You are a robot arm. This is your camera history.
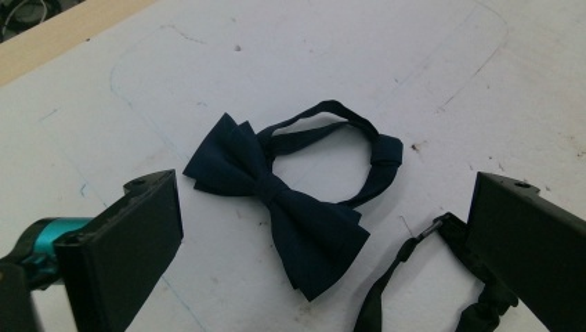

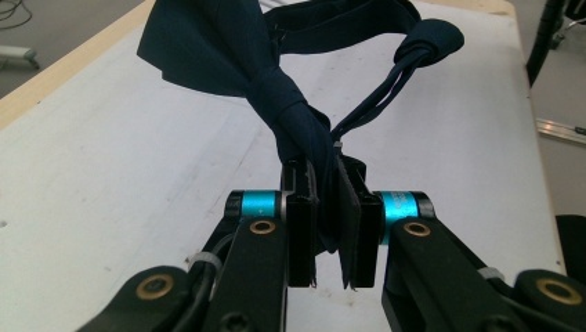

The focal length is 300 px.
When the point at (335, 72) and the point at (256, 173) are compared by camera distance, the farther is the point at (335, 72).
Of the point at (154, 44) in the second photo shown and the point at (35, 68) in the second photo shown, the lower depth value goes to the point at (154, 44) in the second photo shown.
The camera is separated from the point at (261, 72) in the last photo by 3.7 in.
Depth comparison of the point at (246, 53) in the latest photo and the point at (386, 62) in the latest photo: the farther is the point at (386, 62) in the latest photo.
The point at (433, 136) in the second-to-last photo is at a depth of 8.3 in.
